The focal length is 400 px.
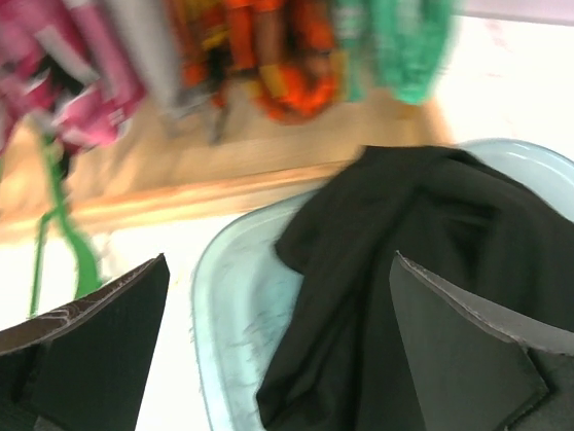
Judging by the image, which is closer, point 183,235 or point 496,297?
point 496,297

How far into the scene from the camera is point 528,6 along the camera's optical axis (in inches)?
22.49

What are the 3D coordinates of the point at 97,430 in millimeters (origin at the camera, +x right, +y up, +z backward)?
(-44, -50, -93)

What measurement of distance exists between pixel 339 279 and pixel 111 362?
0.21 meters

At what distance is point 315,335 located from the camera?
28.3 centimetres

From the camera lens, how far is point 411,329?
12.6 centimetres

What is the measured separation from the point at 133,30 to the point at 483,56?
0.46m

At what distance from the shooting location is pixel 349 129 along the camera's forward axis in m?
0.49

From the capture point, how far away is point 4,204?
1.597 feet

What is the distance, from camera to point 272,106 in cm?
30.8

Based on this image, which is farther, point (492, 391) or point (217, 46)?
point (217, 46)

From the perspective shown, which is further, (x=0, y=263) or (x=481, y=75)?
(x=481, y=75)

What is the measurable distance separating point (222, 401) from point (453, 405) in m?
0.23

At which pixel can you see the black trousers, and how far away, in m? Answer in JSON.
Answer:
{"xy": [456, 227], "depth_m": 0.276}

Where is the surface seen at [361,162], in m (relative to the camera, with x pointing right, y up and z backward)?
(0.066, 0.047, -0.357)

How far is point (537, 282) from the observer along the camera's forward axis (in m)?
0.24

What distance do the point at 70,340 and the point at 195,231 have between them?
0.37m

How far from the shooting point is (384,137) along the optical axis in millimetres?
479
